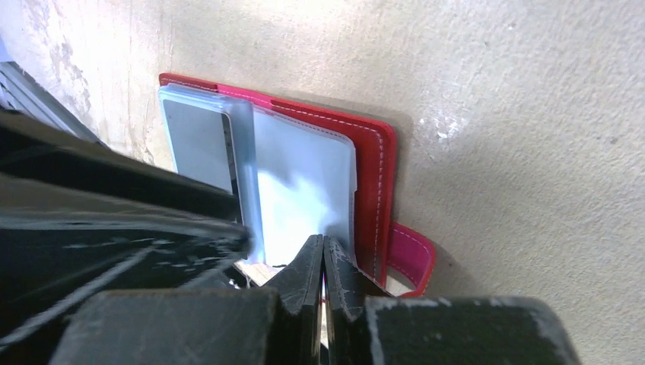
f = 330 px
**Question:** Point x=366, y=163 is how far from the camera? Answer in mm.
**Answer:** ~121mm

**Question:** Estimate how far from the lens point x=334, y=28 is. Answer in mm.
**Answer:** ~114mm

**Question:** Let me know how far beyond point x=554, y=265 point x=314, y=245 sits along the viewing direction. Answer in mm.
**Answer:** ~27mm

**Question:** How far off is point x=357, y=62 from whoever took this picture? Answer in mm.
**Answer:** ~114mm

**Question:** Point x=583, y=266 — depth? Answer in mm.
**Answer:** ~93mm

